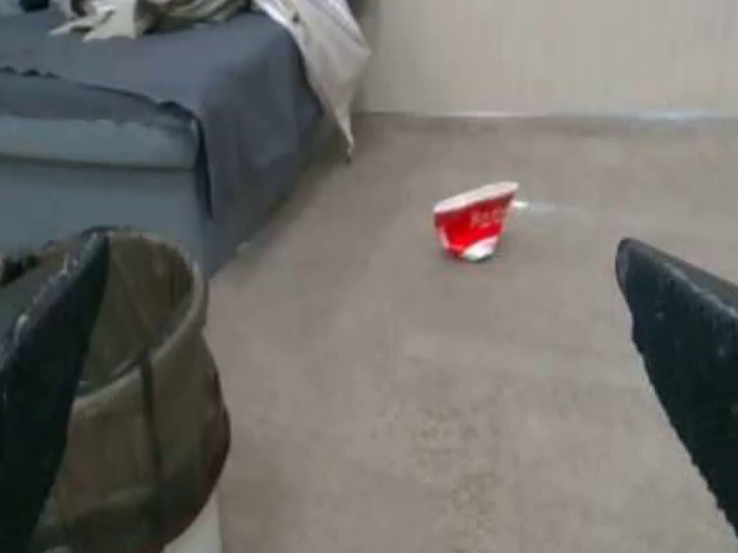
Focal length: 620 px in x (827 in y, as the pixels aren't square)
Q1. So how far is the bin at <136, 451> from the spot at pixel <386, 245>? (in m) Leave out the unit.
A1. 0.73

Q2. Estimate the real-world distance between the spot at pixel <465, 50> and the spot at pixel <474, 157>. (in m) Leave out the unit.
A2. 0.27

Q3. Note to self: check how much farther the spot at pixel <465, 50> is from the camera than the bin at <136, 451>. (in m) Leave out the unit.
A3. 1.11

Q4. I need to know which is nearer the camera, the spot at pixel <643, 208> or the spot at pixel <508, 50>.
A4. spot at pixel <643, 208>

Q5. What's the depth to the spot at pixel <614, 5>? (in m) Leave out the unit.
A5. 1.45

